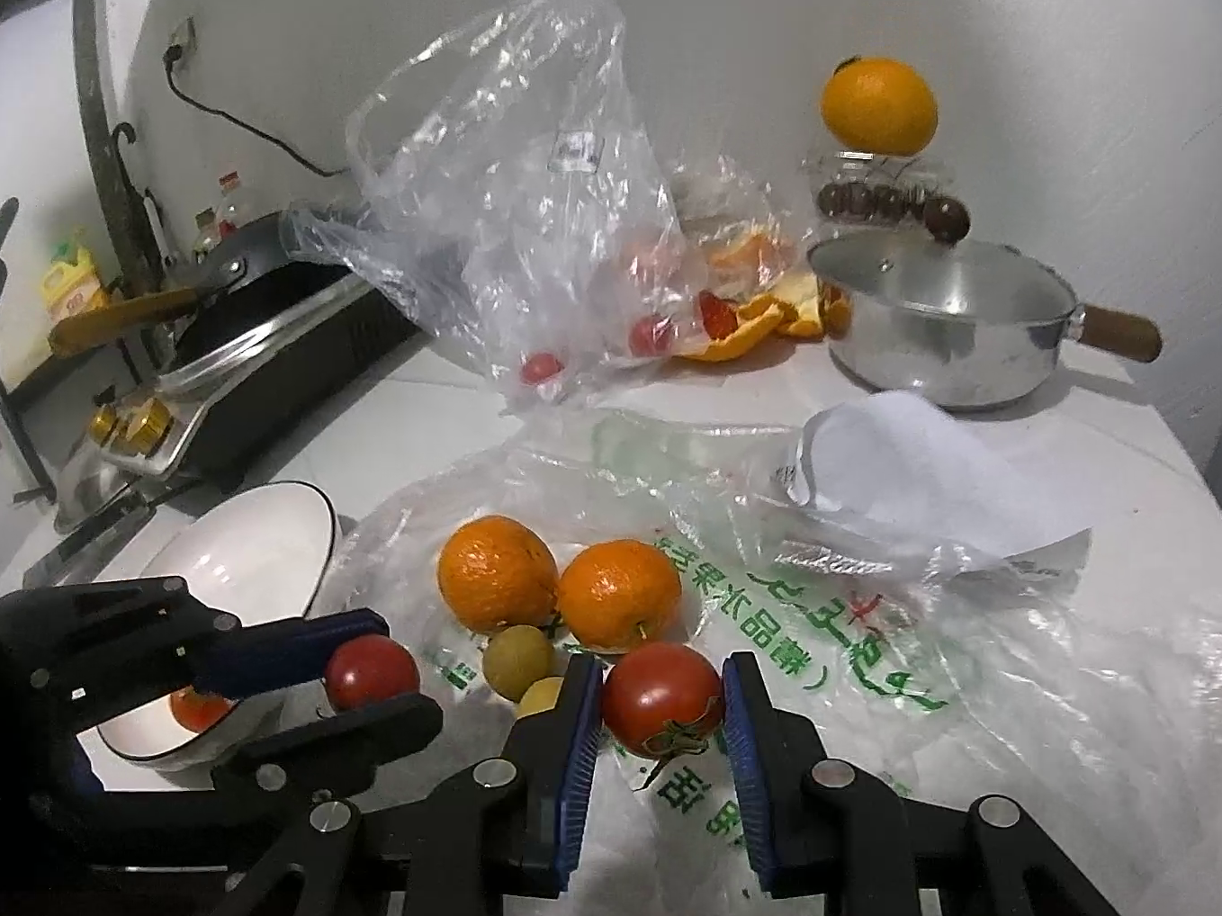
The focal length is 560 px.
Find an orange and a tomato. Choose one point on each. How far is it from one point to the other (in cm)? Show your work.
Orange: pixel (496, 570), depth ≈ 17.7 cm
Tomato: pixel (660, 691), depth ≈ 10.9 cm
Difference in the image plane ≈ 5.7 cm
Depth difference = 17.7 - 10.9 = 6.8 cm
Total distance = sqrt(difference in the image plane^2 + depth difference^2) = sqrt(5.7^2 + 6.8^2) = 8.9 cm
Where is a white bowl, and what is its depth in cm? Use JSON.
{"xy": [256, 557], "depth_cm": 25.1}
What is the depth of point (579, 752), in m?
0.086
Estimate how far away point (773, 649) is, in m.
0.174
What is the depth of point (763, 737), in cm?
8.8
